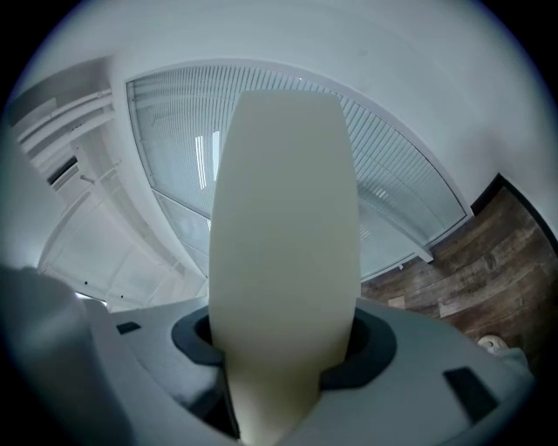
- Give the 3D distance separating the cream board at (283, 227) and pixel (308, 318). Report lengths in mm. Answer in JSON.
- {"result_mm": 52}
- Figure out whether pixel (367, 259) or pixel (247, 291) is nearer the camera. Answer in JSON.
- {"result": "pixel (247, 291)"}
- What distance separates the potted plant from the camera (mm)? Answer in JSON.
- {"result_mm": null}
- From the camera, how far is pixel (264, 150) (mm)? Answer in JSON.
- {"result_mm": 71}
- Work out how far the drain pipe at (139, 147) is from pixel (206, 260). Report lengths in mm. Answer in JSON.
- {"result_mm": null}
